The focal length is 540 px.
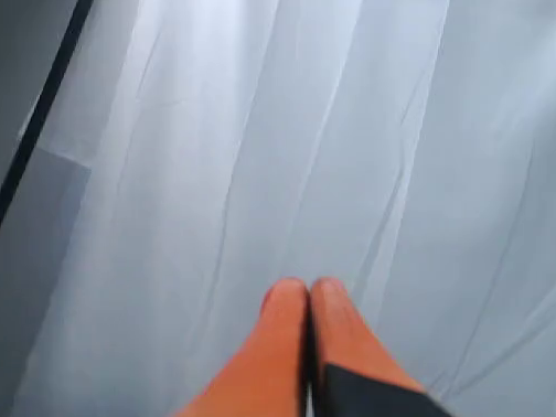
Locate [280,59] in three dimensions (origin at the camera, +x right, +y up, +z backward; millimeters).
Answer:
(4, 206, -740)

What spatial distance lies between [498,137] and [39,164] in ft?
2.04

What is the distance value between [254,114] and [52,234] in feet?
1.03

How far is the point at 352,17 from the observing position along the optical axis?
0.74 m

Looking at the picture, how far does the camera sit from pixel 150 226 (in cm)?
74.9

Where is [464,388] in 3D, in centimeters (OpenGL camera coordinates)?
(25.6, -24.6, -75.5)

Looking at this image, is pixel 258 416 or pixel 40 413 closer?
pixel 258 416

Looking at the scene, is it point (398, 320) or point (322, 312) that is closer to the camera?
point (322, 312)

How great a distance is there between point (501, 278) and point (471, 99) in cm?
25.0

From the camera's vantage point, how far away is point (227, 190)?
0.75m

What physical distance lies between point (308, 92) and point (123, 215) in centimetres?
30.3

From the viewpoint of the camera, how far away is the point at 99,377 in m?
0.75

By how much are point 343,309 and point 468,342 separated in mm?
717

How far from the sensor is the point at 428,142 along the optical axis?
2.435ft

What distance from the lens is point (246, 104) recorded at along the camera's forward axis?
743 millimetres

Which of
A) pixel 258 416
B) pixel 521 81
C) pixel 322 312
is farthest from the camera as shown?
pixel 521 81

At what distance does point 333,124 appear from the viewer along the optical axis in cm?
74.4

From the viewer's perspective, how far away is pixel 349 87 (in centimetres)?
74.1

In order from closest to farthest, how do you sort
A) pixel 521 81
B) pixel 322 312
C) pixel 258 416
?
pixel 258 416, pixel 322 312, pixel 521 81

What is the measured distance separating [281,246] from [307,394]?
2.123 ft

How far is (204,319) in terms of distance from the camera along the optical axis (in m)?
0.75

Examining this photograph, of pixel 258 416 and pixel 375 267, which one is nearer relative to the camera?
pixel 258 416

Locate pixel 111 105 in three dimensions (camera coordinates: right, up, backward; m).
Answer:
(-0.224, 0.140, -0.740)
